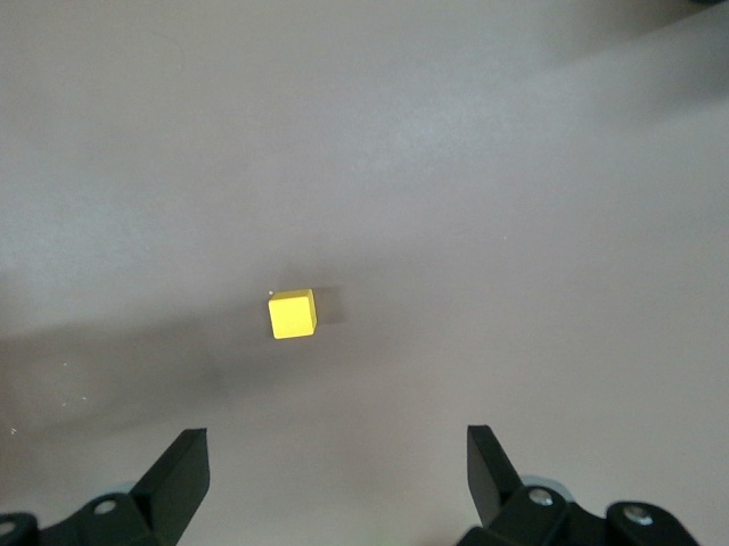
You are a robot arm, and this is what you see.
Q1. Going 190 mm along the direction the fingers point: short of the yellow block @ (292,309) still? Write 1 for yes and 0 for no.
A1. 1

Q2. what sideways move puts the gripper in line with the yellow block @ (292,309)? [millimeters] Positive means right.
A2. -76

